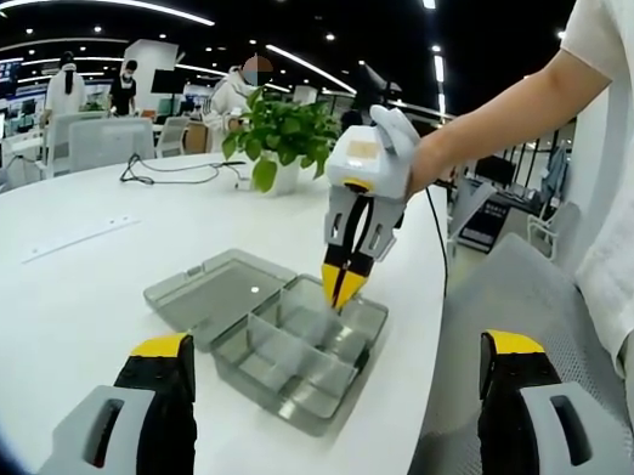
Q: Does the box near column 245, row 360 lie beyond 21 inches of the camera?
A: No
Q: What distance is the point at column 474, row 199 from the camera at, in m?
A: Roughly 1.320 metres
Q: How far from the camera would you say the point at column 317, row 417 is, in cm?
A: Roughly 15.0 centimetres
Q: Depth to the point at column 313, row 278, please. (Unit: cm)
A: Roughly 31.4 centimetres
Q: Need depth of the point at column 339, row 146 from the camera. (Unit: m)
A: Roughly 0.207 metres
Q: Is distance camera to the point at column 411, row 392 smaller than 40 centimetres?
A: Yes
